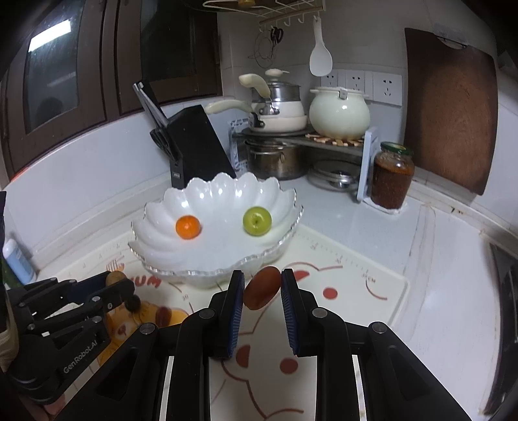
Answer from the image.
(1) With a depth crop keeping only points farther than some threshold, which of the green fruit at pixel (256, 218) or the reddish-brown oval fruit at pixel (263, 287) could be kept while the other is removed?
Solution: The green fruit
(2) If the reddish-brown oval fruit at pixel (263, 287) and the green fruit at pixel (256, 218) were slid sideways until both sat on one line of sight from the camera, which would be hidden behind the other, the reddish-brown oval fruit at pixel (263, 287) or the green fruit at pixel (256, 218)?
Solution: The green fruit
